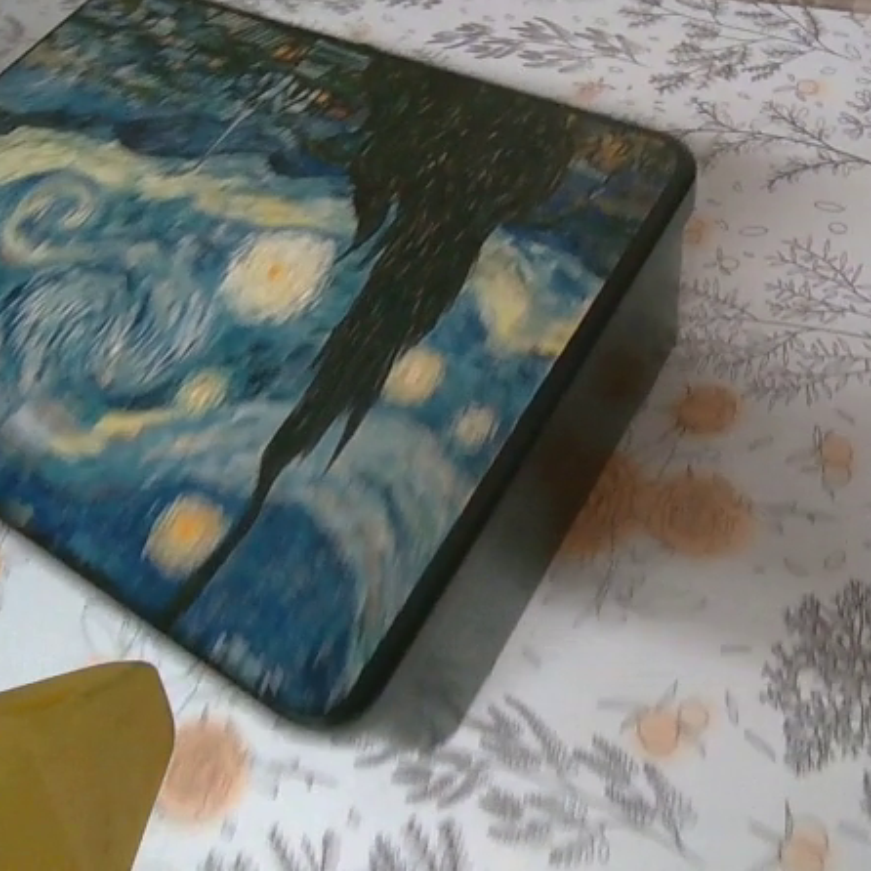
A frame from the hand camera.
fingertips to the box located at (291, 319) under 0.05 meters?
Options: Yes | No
No

